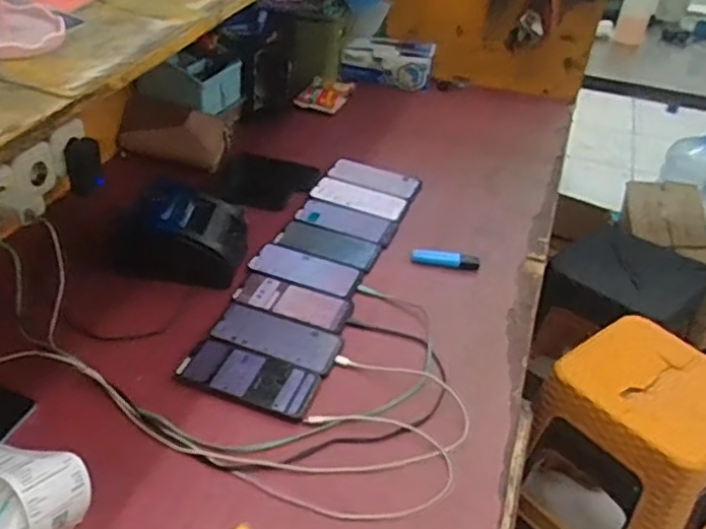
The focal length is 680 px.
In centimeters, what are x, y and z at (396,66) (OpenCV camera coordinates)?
(10.0, -46.1, 160.5)

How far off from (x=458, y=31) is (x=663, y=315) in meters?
1.01

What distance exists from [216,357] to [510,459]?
1.227 ft

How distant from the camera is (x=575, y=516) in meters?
1.80

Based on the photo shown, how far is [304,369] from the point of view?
0.87 m

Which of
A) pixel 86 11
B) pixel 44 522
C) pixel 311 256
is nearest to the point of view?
pixel 44 522

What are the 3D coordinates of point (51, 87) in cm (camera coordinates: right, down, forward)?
(-23.5, -13.8, 51.7)

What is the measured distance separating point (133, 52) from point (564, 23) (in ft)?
4.11

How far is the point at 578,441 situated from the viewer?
49.70 inches

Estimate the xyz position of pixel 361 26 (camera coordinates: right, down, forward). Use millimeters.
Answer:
(18, -571, 1652)

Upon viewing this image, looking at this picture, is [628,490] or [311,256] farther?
[628,490]

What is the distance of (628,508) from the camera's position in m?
1.25

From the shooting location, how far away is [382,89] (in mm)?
1649

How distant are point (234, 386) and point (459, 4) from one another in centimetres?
123.4

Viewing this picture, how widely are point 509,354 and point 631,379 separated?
19.00 inches

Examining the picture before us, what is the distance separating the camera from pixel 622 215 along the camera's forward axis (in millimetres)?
2463

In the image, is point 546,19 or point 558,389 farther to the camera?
point 546,19

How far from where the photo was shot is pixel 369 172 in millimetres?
1277

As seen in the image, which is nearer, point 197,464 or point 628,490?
point 197,464

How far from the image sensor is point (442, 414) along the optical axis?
0.85m

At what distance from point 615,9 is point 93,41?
1.71 m

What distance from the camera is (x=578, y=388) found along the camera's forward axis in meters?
1.25

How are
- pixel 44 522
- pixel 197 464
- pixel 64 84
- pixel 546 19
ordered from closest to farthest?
1. pixel 64 84
2. pixel 44 522
3. pixel 197 464
4. pixel 546 19
